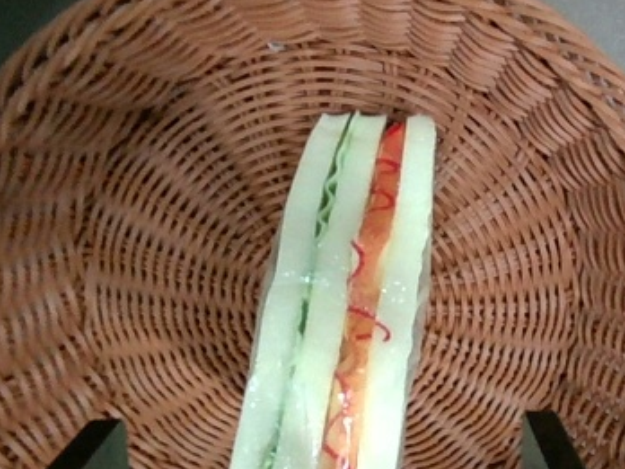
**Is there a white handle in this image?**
no

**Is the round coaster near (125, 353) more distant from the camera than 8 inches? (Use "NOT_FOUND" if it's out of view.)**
NOT_FOUND

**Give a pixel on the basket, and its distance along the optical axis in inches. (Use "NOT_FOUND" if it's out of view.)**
(90, 211), 12.1 inches

